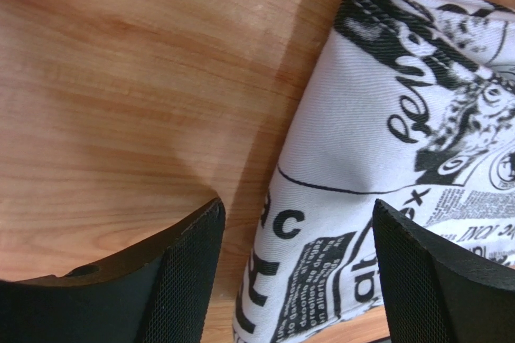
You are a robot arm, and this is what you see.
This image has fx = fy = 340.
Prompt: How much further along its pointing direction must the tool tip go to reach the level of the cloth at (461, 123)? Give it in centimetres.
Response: 2.4

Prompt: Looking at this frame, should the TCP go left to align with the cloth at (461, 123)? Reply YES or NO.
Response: NO

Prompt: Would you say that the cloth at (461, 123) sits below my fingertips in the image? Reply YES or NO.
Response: NO

